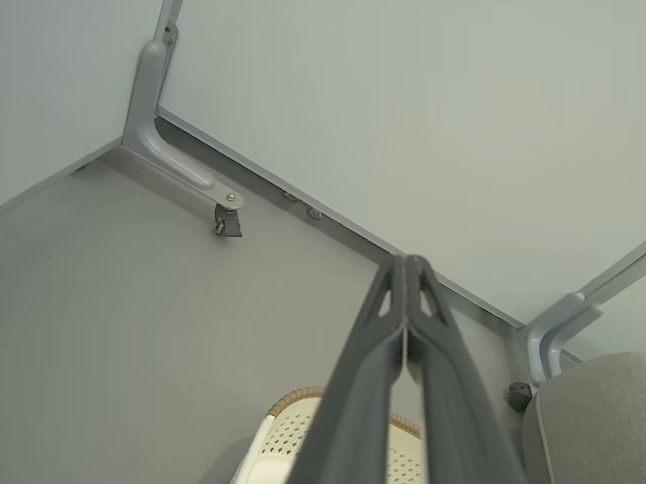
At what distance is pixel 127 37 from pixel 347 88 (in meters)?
0.319

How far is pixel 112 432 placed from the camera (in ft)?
1.588

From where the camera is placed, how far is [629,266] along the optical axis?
727 mm

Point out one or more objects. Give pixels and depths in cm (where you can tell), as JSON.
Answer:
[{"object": "basket", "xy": [283, 449]}, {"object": "seat", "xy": [622, 432], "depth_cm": 48.6}]

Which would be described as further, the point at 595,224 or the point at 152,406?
the point at 595,224

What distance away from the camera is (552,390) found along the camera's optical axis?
2.126 feet

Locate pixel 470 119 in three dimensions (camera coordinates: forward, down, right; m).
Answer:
(0.644, -0.215, 0.255)

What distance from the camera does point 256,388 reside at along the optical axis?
1.924ft

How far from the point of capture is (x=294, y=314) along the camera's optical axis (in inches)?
27.57

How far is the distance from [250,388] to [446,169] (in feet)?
1.640

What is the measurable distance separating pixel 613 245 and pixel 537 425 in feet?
1.303

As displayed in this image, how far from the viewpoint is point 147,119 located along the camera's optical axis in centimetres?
65.8

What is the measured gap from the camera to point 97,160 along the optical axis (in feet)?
2.427

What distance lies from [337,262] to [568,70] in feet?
1.819

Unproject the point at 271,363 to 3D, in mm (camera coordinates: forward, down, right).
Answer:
(621, 189, -78)

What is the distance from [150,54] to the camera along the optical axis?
0.580 metres

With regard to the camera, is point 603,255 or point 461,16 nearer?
point 461,16

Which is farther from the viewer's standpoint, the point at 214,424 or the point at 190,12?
the point at 190,12
